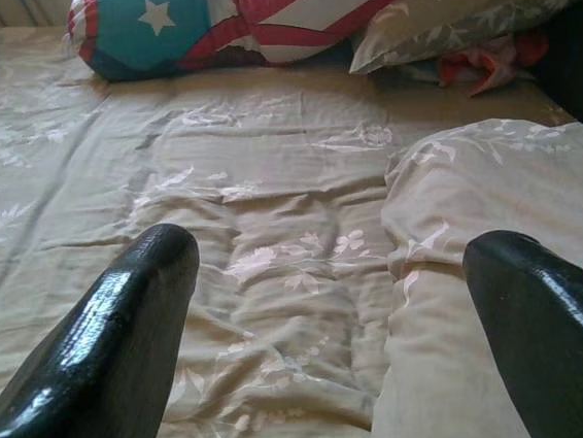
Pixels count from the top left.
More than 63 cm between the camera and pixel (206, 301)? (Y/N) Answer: N.
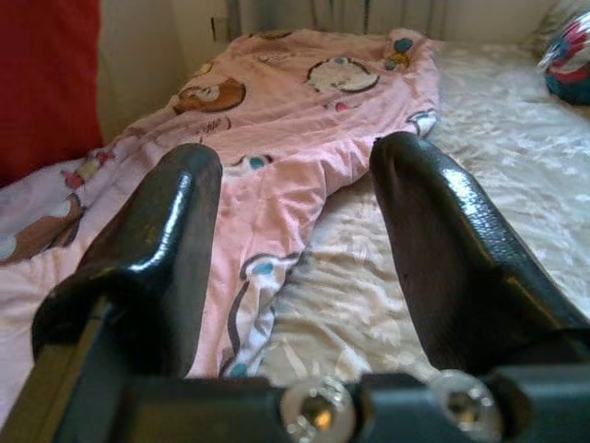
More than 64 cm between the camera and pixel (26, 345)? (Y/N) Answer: N.
